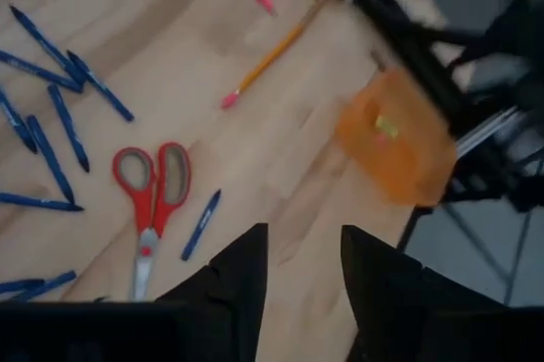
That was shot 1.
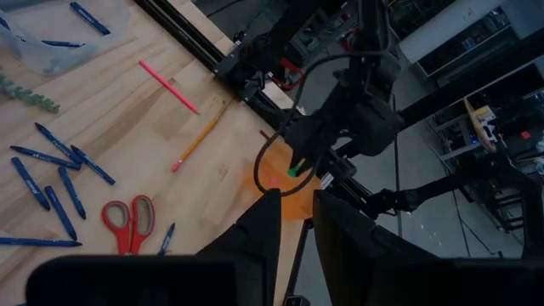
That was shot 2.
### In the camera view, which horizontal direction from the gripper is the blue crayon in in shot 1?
Left.

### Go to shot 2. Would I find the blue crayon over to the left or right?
Left.

